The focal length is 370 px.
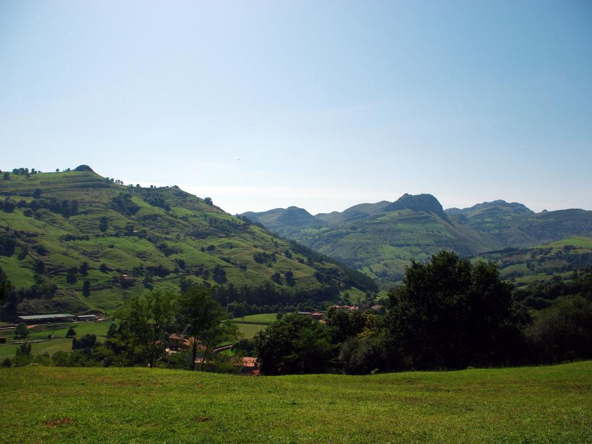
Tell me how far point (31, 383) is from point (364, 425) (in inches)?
982

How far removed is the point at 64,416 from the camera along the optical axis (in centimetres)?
2044

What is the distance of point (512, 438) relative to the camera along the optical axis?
1778 cm

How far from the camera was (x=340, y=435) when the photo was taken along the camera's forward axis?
60.7 feet

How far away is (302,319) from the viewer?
5998 centimetres

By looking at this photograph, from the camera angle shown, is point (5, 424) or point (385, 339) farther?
point (385, 339)

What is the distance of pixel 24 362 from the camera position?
5719 centimetres

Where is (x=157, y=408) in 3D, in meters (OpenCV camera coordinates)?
(-8.45, 11.42, 22.64)

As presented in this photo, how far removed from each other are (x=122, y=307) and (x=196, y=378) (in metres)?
21.4

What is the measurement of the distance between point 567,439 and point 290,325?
43.8 m

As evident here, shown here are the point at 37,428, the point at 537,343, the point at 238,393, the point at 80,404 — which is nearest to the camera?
the point at 37,428

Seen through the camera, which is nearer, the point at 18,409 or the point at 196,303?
the point at 18,409

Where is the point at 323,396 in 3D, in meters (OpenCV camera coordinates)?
(2.00, 12.98, 27.57)

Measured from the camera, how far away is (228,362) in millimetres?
60465

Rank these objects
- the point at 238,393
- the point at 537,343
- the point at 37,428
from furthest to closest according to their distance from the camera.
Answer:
the point at 537,343
the point at 238,393
the point at 37,428

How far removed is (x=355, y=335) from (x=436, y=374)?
30244 mm

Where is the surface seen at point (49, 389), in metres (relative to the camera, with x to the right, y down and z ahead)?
(-17.69, 12.11, 26.51)

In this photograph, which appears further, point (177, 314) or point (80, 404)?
point (177, 314)

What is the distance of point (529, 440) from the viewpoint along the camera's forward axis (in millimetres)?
17478

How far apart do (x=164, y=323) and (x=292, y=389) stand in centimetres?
2685

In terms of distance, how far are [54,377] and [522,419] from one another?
33.7 m

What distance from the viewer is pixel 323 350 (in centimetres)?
5219

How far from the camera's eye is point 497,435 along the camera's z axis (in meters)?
18.1
